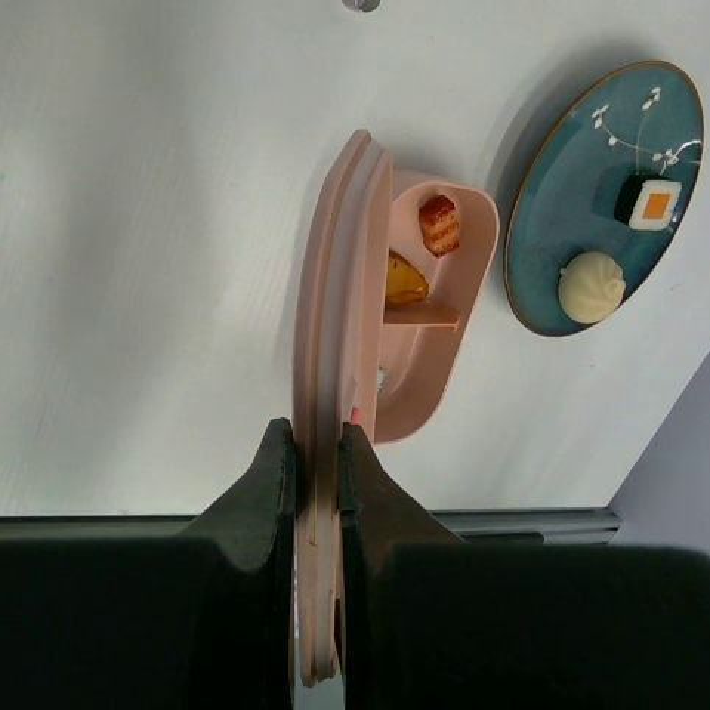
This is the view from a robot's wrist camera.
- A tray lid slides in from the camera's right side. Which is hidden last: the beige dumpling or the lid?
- The lid
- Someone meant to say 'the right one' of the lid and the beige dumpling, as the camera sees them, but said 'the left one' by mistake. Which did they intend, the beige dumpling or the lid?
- The beige dumpling
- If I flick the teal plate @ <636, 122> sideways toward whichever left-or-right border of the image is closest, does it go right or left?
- Right
